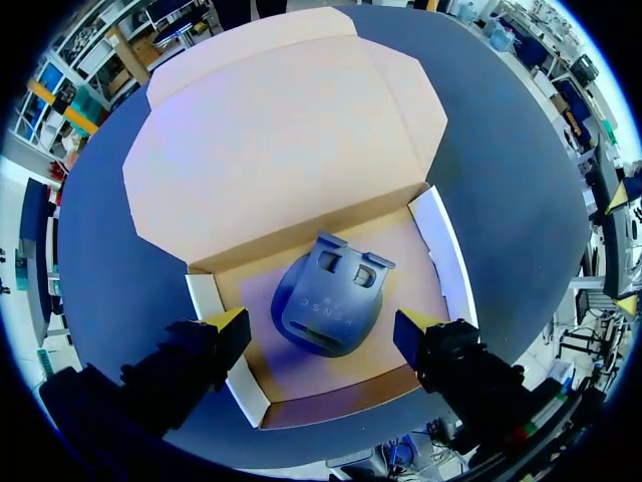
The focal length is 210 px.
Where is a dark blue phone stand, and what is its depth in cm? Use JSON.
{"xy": [327, 302], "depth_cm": 14.0}
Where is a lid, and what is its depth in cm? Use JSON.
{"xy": [282, 141], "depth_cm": 12.0}
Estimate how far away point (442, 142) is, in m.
0.18
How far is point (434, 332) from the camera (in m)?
0.07
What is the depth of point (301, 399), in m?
0.15
